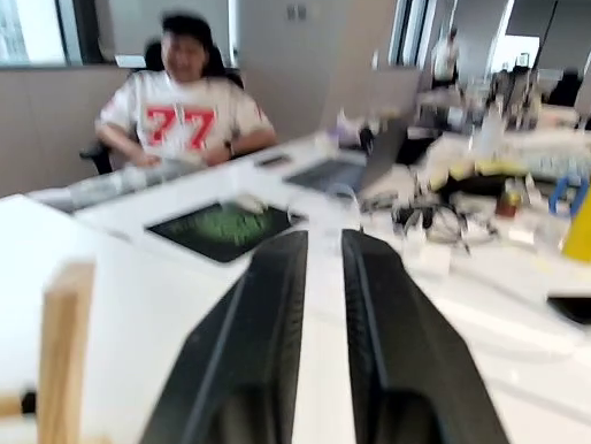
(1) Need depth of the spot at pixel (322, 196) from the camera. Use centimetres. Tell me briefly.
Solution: I'd say 95.8 cm.
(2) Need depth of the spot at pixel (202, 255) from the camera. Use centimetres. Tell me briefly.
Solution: I'd say 66.1 cm.
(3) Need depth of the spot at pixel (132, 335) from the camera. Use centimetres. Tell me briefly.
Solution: I'd say 47.9 cm.
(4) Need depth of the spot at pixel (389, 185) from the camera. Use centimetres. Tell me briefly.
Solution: I'd say 105.3 cm.
